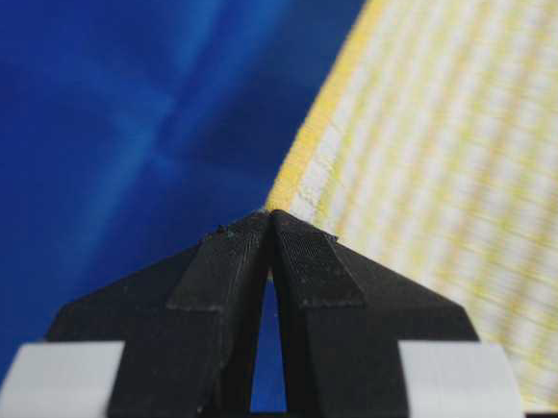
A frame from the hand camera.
1. How much distance separates the camera from the surface at 163,105? Use meters. Digits only.
0.245
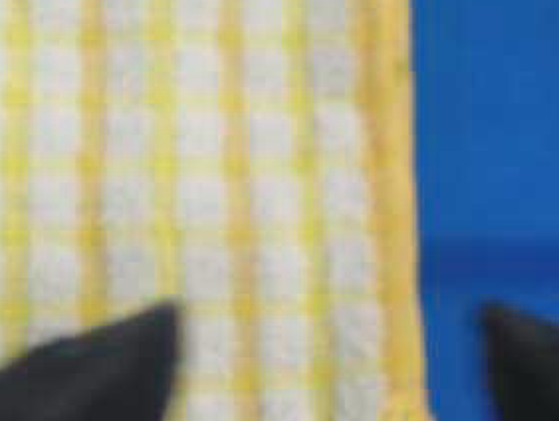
2. How much distance separates the camera from the yellow towel near 68,155? Use meters. Digits only.
0.224
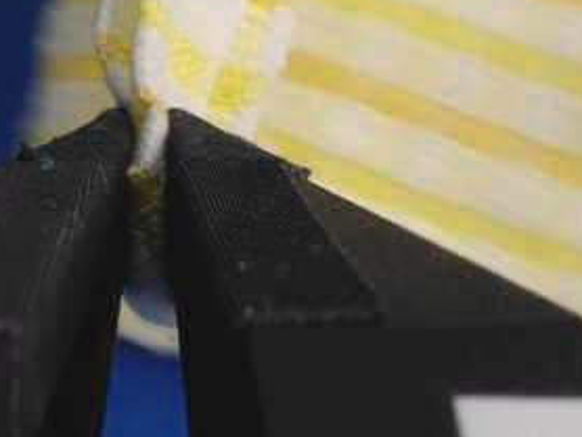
3. How much distance separates the camera from the towel near 493,28? Use meters. Digits only.
0.207
